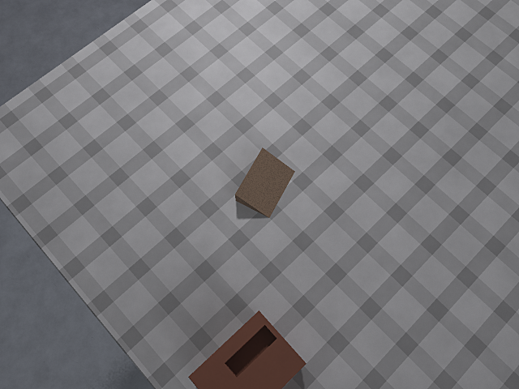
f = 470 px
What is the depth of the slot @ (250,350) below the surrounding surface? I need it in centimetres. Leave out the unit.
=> 1.6
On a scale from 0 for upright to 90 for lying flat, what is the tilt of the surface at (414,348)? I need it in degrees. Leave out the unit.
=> 90
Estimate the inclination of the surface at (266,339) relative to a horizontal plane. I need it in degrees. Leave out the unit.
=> 0
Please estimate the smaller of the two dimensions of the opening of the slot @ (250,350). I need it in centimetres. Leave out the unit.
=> 2.0
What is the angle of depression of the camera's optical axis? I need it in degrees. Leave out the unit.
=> 70
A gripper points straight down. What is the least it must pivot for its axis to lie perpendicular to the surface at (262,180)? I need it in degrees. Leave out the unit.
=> 26
